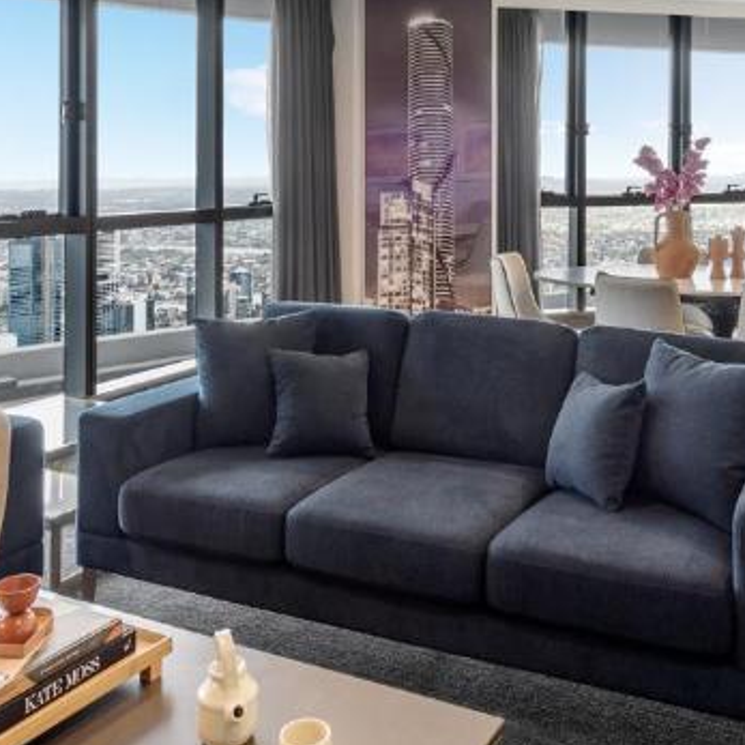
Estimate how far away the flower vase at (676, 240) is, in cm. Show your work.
Opposite edges: (676, 209), (676, 280)
Physical size ~ 36.7 cm
Apparent size = 280 - 209 = 71 px
Focal length ~ 1040 px
Depth = focal length * physical size / apparent size = 1040 * 36.7 / 71 = 537.6 cm
